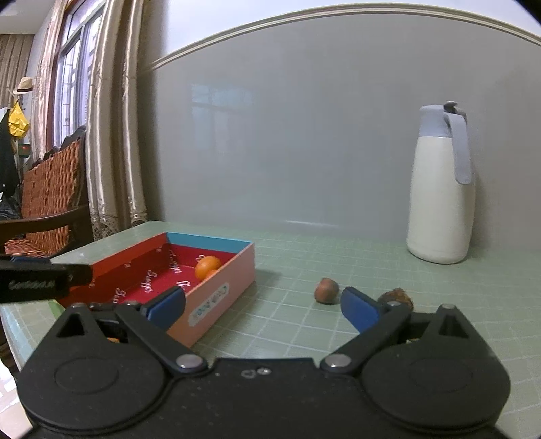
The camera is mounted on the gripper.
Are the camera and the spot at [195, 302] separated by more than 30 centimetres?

no

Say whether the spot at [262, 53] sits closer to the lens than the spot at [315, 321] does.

no

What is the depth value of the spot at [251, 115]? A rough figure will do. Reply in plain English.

It's 57 centimetres away.

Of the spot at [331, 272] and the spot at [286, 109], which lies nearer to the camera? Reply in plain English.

The spot at [331, 272] is closer to the camera.

